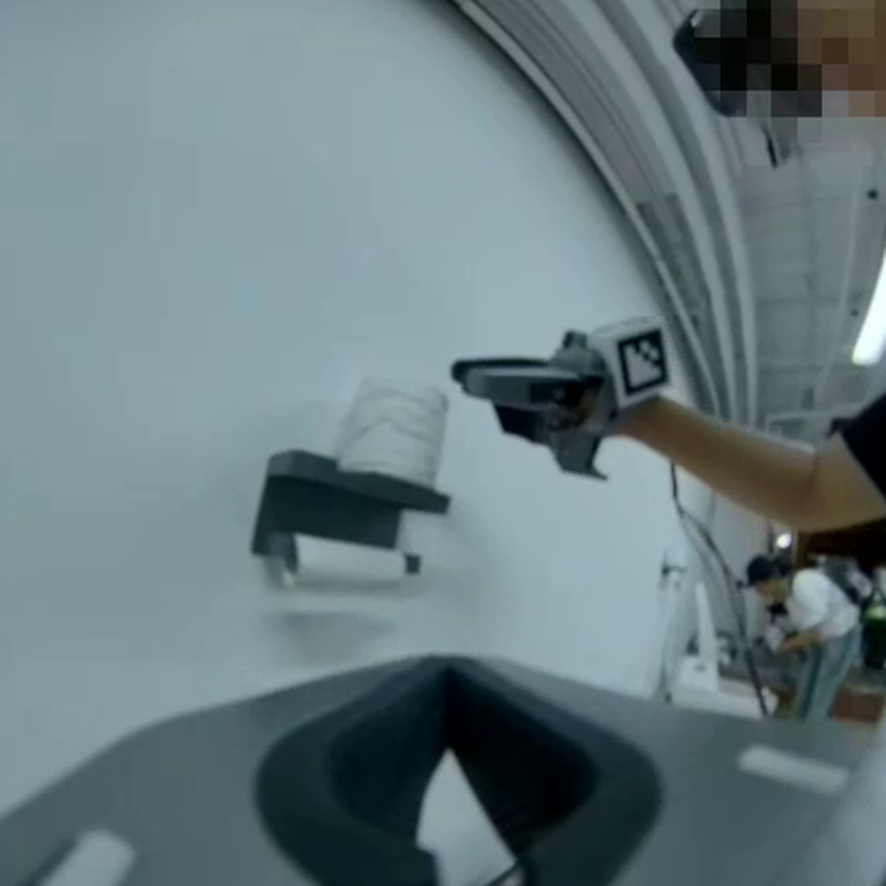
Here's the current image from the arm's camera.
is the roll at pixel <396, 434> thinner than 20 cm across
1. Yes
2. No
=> 1
